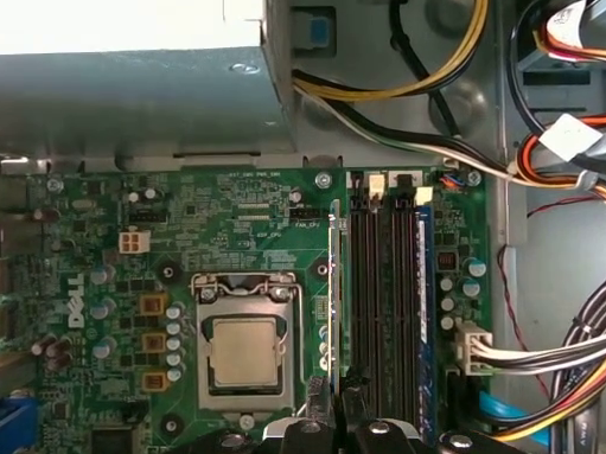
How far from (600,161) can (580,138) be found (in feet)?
0.058

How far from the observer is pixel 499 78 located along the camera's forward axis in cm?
23.5

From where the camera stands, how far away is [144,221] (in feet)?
0.756

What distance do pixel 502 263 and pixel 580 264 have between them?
0.045m

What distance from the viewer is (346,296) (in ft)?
0.742

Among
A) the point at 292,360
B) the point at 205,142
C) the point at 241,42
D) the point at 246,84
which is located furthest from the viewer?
the point at 292,360

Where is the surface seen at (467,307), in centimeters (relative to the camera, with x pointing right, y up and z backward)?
(7.9, -3.9, -22.6)

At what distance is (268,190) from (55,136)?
0.095m

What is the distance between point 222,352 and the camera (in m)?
0.227

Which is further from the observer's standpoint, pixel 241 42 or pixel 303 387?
pixel 303 387

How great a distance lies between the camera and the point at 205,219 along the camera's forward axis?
0.761 ft

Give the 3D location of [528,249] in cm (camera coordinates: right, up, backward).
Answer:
(11.7, -1.2, -24.2)

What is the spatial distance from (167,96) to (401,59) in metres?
0.153

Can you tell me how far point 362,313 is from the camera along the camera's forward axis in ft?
0.739

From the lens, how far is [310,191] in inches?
9.08

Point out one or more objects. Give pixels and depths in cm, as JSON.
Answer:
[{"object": "motherboard", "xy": [107, 229], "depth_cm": 23.3}, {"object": "processor socket", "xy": [247, 349], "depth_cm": 22.6}]

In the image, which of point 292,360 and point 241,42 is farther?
point 292,360

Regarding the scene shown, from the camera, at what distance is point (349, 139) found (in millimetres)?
240
